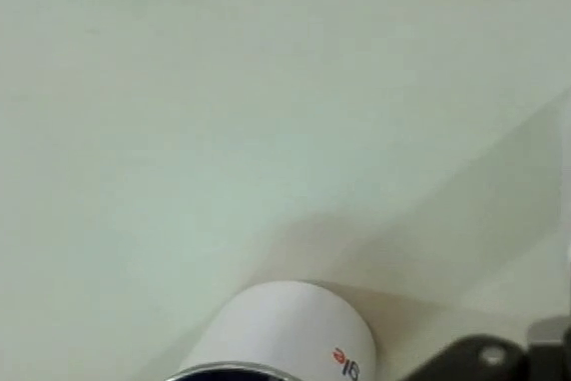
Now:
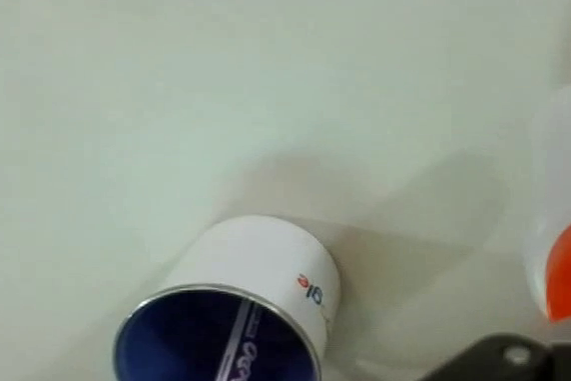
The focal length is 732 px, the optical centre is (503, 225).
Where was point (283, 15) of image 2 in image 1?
[326, 69]
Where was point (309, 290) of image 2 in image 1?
[346, 366]
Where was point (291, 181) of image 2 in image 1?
[327, 245]
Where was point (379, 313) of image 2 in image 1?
out of view
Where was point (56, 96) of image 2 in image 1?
[81, 152]
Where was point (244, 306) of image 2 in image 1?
out of view
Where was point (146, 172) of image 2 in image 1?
[172, 233]
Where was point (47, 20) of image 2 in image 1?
[76, 72]
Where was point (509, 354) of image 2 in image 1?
on the gripper
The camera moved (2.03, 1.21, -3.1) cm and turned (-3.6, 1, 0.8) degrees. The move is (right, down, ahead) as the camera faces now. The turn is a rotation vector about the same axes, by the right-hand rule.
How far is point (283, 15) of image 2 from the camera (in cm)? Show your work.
Match in image 1: (326, 69)
Lens distortion: small
Corrected for the turn = (326, 69) rotated by (3.6, -1, -0.8) degrees = (307, 22)
Disparity in x = 307 - 283 = 24 px
Pixels from centre = 307 - 503 = -196 px
Depth = (focal length × move right - pixels from centre × move ahead) / disparity = (732 × 2.03 - (-196) × (-3.1)) / 24 = (1485.96 - 607.6) / 24 = 878.36 / 24 = 36.6 cm
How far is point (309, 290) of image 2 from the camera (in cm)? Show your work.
Match in image 1: (346, 366)
Lens distortion: small
Corrected for the turn = (346, 366) rotated by (3.6, -1, -0.8) degrees = (336, 322)
Disparity in y = 322 - 290 = 32 px
Pixels from centre = 322 - 225 = 97 px
Depth = (focal length × move down - pixels from centre × move ahead) / disparity = (732 × 1.21 - 97 × (-3.1)) / 32 = (885.72 - (-300.7)) / 32 = 1186.42 / 32 = 37.1 cm
